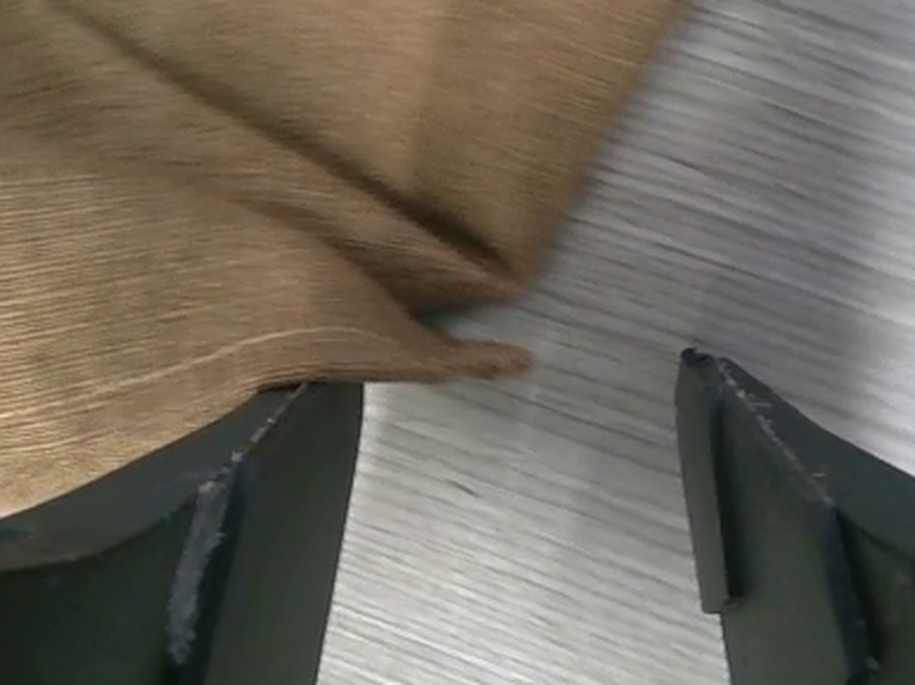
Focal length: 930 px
How much lateral travel brings the tool tip in line with the brown woven fabric napkin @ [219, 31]? (Unit: centimetres) Use a full sentence.
Answer: The TCP must translate sideways to align with the brown woven fabric napkin, by 5 centimeters left.
Given the gripper's current pointing direction, how far ahead of the fingertips is the brown woven fabric napkin? (Unit: centimetres) Use a full sentence.
Answer: In the gripper's forward direction, the gap from the tips to the brown woven fabric napkin measures 5 centimeters.
